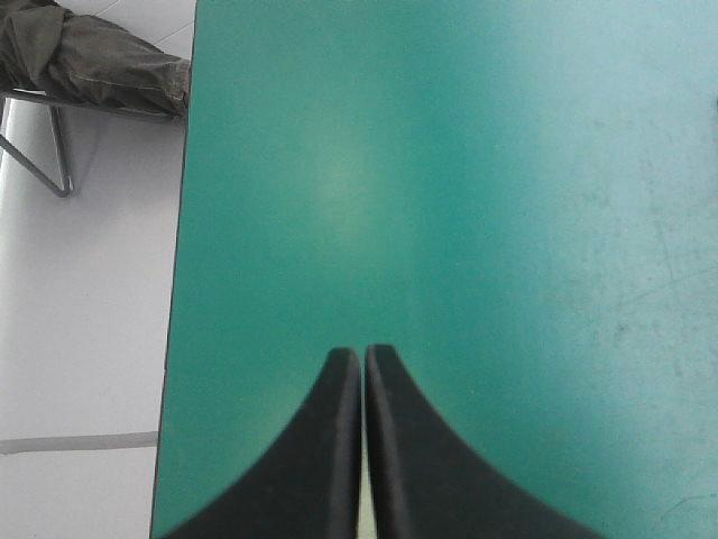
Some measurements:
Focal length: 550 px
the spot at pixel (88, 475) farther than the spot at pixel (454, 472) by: 52.6 inches
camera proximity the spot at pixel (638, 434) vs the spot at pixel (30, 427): the spot at pixel (638, 434)
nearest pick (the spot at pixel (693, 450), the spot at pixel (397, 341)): the spot at pixel (693, 450)
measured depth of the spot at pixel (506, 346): 12.9 inches
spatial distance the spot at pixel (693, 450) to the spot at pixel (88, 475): 58.4 inches
